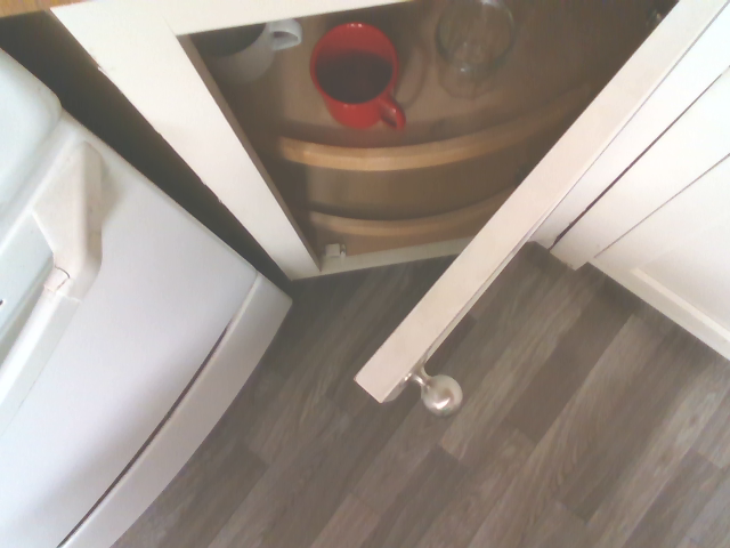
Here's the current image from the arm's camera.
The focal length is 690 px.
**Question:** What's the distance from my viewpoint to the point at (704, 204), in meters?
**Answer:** 0.746 meters

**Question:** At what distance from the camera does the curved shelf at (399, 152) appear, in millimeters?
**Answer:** 737 millimeters

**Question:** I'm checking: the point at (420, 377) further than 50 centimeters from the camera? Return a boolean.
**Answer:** false

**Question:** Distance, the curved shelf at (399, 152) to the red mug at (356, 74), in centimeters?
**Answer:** 9.8 centimeters

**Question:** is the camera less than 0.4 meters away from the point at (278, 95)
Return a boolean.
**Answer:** false

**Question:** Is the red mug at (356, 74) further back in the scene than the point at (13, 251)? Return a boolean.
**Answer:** true

